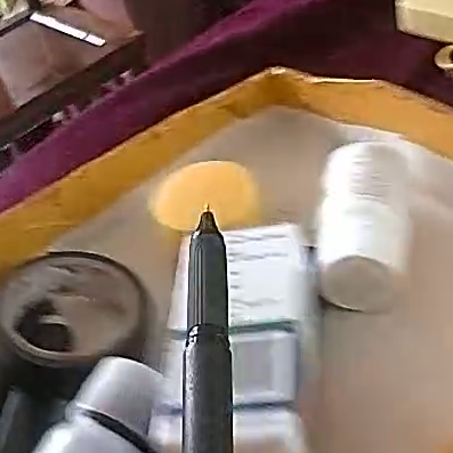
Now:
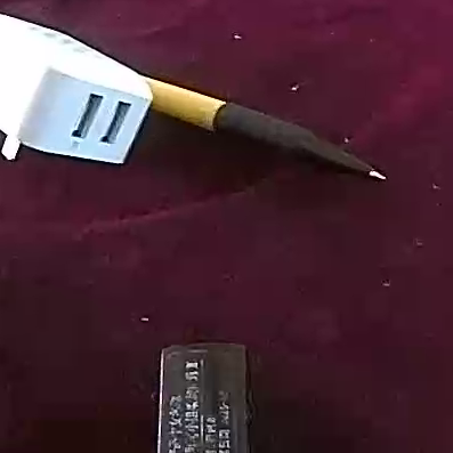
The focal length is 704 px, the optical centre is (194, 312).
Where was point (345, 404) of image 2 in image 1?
out of view
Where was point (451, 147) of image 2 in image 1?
out of view
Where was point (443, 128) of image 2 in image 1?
out of view
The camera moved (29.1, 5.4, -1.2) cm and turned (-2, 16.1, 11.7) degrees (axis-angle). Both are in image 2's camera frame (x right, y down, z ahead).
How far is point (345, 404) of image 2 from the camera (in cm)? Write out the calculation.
In image 1: out of view, so can't triangulate
Depth by eye ≈ 13.9 cm
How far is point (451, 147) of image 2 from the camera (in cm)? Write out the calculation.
In image 1: out of view, so can't triangulate
Depth by eye ≈ 17.5 cm
